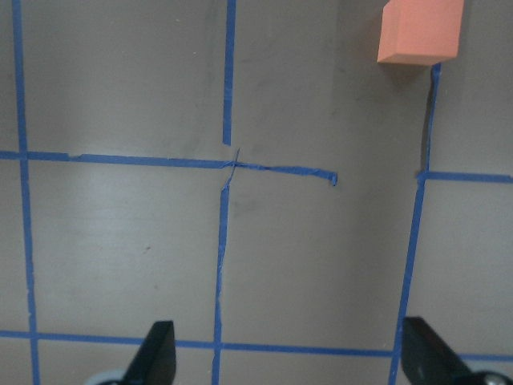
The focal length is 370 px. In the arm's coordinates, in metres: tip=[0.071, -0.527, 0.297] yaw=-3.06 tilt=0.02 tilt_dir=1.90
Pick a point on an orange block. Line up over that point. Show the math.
Orange block: pixel (419, 28)
Spot straight below the gripper: (268, 211)
Error right in the picture ≈ 0.150 m
Error up in the picture ≈ 0.190 m
Picture right, in the arm's axes = (cos(yaw), sin(yaw)) = (cos(-3.06), sin(-3.06)) = (-0.997, -0.082)
Picture up, in the arm's axes = (-sin(yaw), cos(yaw)) = (0.082, -0.997)
Move = error right × picture right + error up × picture up = 0.150 × (-0.997, -0.082) + 0.190 × (0.082, -0.997) = (-0.134, -0.202) m
New position = tip + move = (0.071, -0.527) + (-0.134, -0.202) = (-0.063, -0.729) m
Length of the move = √((-0.134)² + (-0.202)²) = 0.242 m
Lined up already (within 0.02 m)? 0.242 ≥ 0.02, so no
